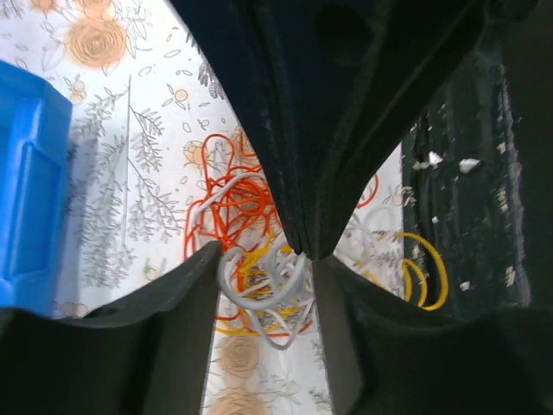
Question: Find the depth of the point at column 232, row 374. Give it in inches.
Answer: 8.9 in.

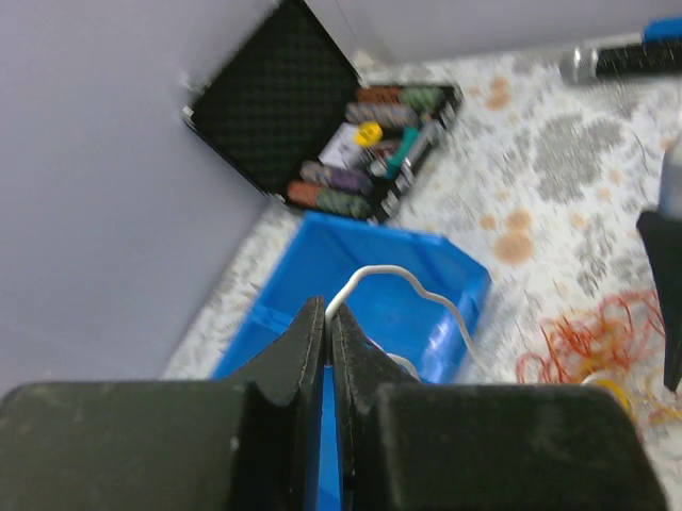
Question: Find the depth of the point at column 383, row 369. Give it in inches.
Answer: 3.3 in.

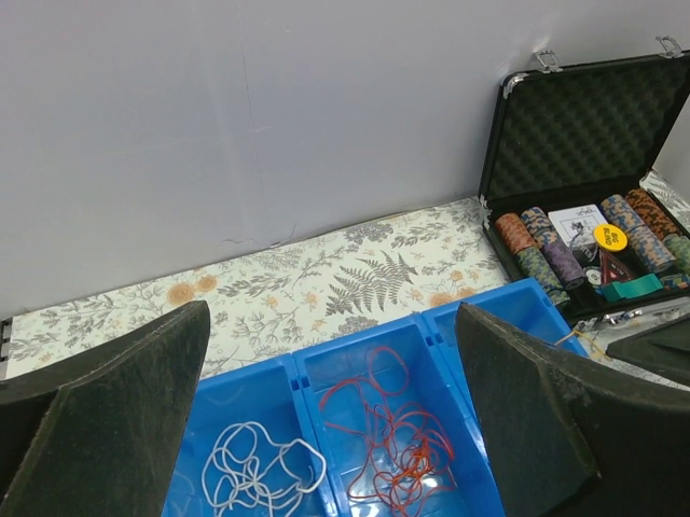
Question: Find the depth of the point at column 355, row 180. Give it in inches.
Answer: 24.3 in.

